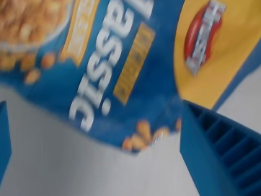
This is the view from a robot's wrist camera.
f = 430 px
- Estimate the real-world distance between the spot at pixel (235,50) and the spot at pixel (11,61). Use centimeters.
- 15.1 cm
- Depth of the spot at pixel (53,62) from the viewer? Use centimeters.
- 30.3 cm
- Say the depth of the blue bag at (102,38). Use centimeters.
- 29.4 cm
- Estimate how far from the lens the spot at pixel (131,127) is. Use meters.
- 0.304 m
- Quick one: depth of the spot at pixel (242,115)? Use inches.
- 13.3 in
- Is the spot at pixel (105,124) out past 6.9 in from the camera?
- yes
